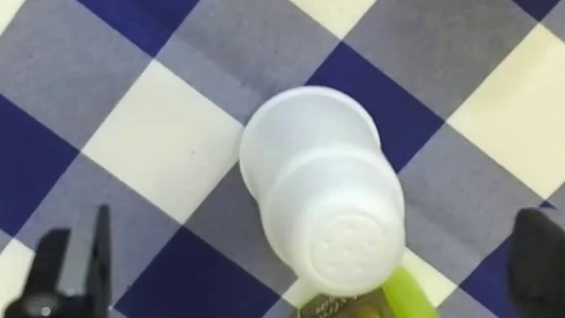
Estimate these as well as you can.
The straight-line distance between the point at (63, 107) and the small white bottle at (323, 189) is 10.0 centimeters.
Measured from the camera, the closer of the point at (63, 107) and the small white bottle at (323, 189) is the small white bottle at (323, 189).
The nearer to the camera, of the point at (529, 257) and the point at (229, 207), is the point at (529, 257).
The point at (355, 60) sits 24.0 centimeters from the camera.
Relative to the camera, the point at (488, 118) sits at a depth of 25.0 centimeters.
